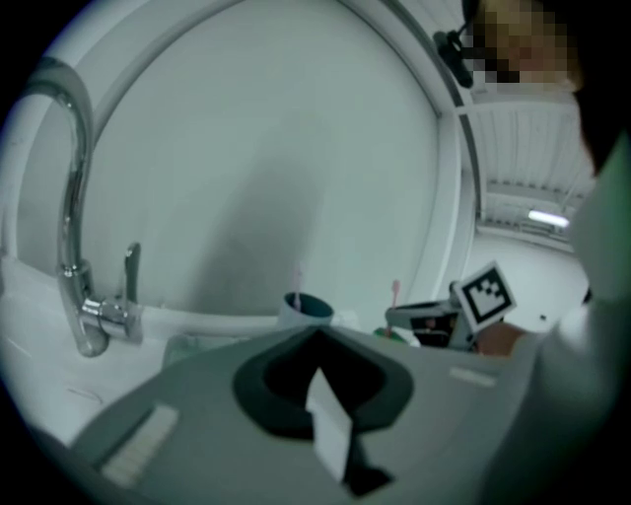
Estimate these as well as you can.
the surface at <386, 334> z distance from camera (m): 0.235
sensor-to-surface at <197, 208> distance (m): 0.259
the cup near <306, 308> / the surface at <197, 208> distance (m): 0.300
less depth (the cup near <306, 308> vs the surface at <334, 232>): cup near <306, 308>
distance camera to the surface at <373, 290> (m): 0.658
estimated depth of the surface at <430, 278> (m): 0.857
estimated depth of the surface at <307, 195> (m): 0.390
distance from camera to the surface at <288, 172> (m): 0.349
